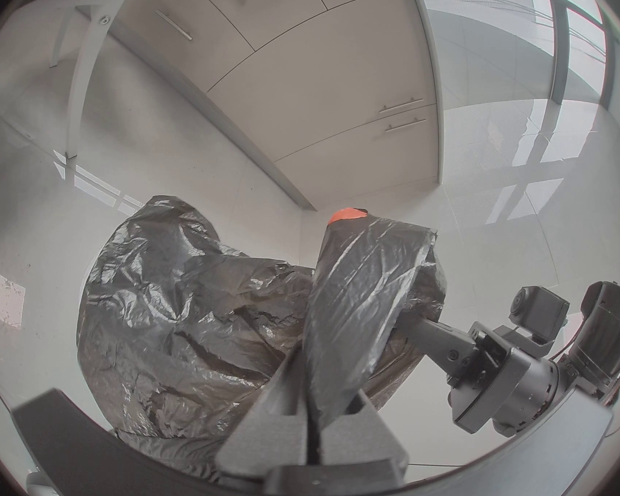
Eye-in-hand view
Camera-to-pixel [454, 239] range in centimeters? Roughly is fine. Format: JSON
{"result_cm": 67}

what depth is pixel [456, 253] at
I need it in centimeters. Roughly is fine. Format: JSON
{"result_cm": 64}

How far from the camera would you say pixel [409, 213] is in centimeters? Roughly is fine. Format: JSON
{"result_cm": 80}

How far does pixel [285, 152] lie from the point of view of this shot in centimeters? Roughly is fine. Format: JSON
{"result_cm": 71}

So is pixel [472, 207] further from the camera than 100cm, would you say? Format: JSON
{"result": false}

Give me the depth of pixel [377, 209]. I need it in centimeters. Roughly is fine. Format: JSON
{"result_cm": 89}

I want to know how far pixel [472, 207] is from pixel [285, 152]. I need it in centimeters. Roughly is fine. Format: JSON
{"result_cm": 84}

